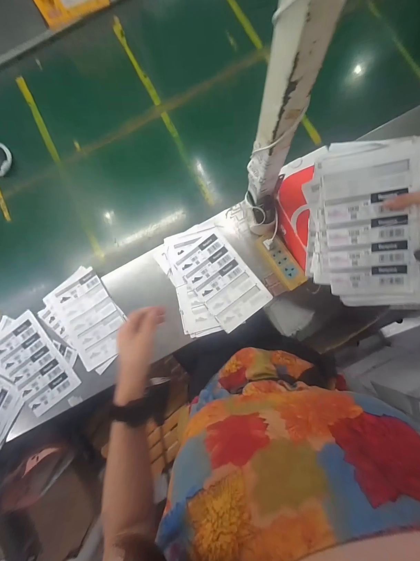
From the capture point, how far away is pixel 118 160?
69.6cm

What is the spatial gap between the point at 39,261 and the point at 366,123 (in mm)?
1421

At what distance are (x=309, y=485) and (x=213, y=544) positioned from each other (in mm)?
80

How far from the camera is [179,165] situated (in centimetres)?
77.1

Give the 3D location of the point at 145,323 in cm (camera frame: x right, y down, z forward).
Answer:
(-10.8, 7.2, 41.9)

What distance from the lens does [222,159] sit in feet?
3.142

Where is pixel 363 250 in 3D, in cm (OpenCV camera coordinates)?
(28.3, -5.6, 46.4)

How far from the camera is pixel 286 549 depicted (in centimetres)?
16.1

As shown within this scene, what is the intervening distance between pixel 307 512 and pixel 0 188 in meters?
1.023

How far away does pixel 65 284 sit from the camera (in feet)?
2.239

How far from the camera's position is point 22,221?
2.772ft

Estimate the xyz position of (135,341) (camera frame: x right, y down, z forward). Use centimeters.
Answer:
(-11.9, 9.8, 40.4)

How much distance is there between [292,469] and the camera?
19.9 cm

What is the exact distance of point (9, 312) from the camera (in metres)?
0.763

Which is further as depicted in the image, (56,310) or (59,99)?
(59,99)

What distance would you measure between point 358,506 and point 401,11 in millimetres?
1491

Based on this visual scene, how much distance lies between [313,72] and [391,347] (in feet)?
3.200

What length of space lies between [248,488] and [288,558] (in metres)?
0.045

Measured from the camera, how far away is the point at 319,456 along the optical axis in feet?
0.656

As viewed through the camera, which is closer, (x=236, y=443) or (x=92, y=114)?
(x=236, y=443)

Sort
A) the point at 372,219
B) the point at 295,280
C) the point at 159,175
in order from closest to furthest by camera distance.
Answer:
1. the point at 372,219
2. the point at 295,280
3. the point at 159,175

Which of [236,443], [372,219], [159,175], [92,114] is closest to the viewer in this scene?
[236,443]

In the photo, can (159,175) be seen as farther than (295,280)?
Yes
